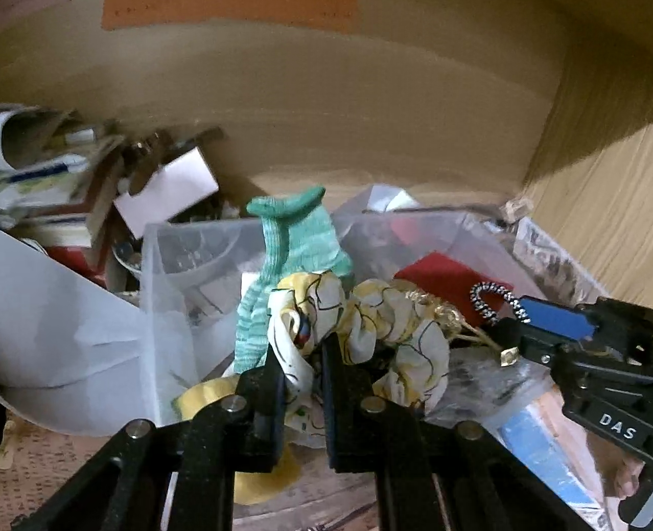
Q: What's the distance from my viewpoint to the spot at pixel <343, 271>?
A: 0.156 m
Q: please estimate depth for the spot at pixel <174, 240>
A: 0.169 m
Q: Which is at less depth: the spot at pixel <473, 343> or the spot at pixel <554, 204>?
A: The spot at pixel <473, 343>
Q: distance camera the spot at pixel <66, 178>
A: 0.124 m
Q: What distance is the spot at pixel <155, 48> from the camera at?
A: 0.171 m
